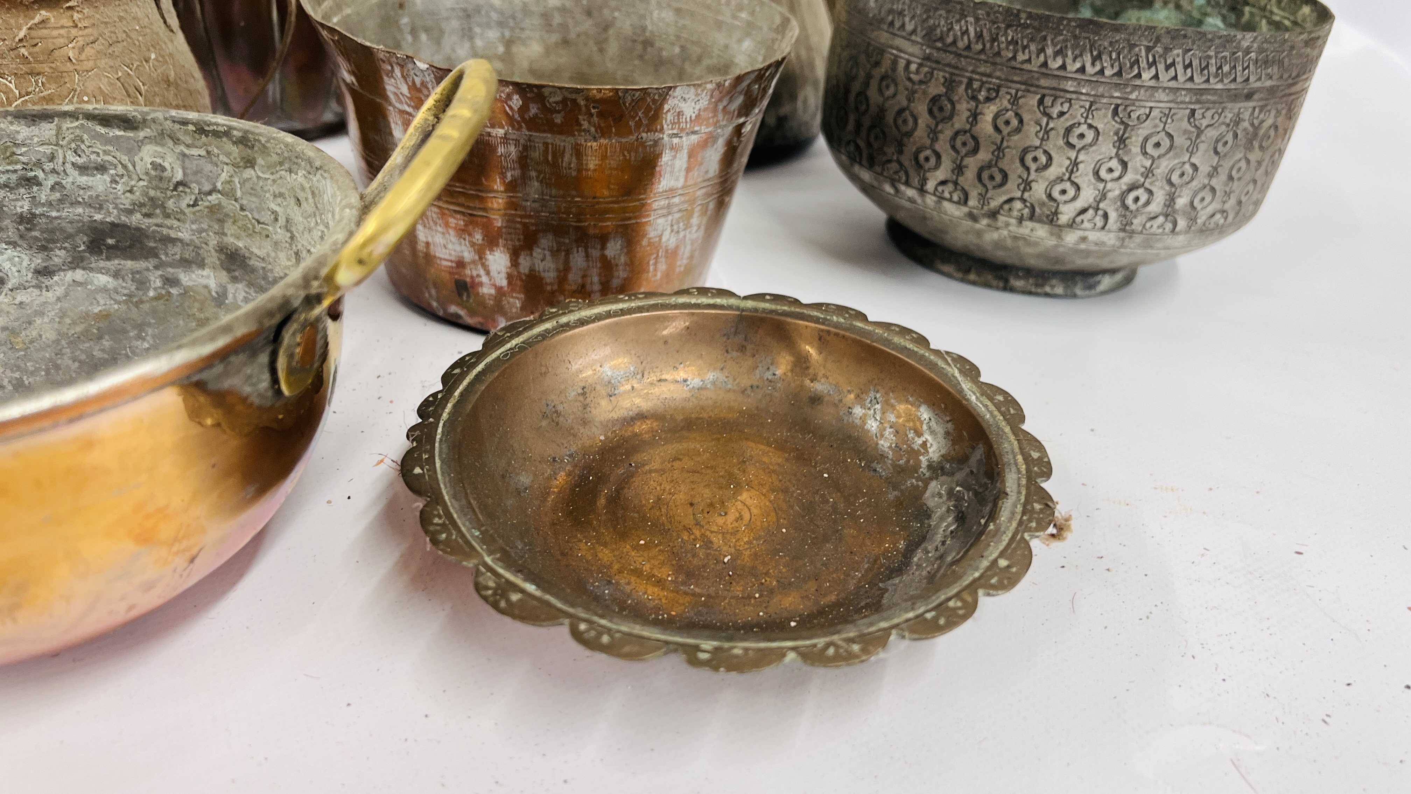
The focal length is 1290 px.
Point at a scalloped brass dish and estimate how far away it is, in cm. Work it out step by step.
Position in the image: (730, 476)
Edges: (408, 454), (1051, 505)
Size in the image = sqrt((1051 - 408)**2 + (505 - 454)**2) = 645 px
Actual size ~ 16.3 cm
Depth = focal length * actual size / size in the image = 1290 * 16.3 / 645 = 32.6 cm
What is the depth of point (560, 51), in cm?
48.0
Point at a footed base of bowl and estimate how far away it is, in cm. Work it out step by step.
Position in the image: (1005, 271)
Edges: (892, 241), (1129, 283)
Size in the image = sqrt((1129 - 892)**2 + (283 - 241)**2) = 241 px
Actual size ~ 8.7 cm
Depth = focal length * actual size / size in the image = 1290 * 8.7 / 241 = 46.6 cm
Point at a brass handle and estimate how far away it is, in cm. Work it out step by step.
Position in the image: (391, 208)
Edges: (281, 389), (487, 61)
Size in the image = sqrt((487 - 281)**2 + (389 - 61)**2) = 387 px
Actual size ~ 7.8 cm
Depth = focal length * actual size / size in the image = 1290 * 7.8 / 387 = 26.0 cm
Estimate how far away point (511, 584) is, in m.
0.258
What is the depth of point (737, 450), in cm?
35.2
